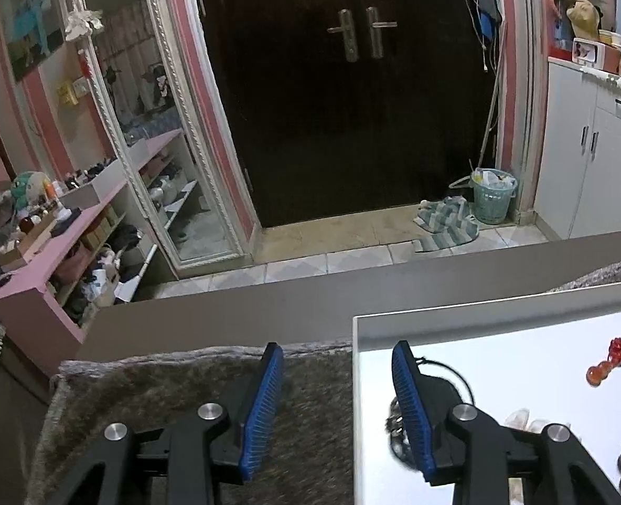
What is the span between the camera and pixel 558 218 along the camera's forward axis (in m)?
1.247

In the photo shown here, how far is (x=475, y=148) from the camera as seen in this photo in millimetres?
1602

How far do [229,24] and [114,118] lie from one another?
67.9 centimetres

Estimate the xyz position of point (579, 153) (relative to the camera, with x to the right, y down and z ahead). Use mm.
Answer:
(1122, -450, 975)

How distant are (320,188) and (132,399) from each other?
1617 millimetres

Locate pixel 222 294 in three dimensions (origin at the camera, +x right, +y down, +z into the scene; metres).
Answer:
(-0.108, 0.050, 0.381)

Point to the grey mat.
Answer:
[178,410]

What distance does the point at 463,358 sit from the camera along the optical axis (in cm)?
24.6

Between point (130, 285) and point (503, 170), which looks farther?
point (503, 170)

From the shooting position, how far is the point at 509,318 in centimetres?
25.4

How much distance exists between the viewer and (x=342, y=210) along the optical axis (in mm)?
1874

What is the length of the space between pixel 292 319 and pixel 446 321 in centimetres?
15.1

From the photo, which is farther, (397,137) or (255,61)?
(397,137)

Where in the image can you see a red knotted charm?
(617,359)

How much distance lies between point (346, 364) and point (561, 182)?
1509 millimetres

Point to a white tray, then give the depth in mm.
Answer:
(494, 323), 258 mm

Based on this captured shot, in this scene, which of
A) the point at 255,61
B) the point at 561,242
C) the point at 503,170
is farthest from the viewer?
the point at 503,170

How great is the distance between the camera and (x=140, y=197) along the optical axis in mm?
1393

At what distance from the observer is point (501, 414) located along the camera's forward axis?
19.8cm

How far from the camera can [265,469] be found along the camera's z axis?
0.677 ft
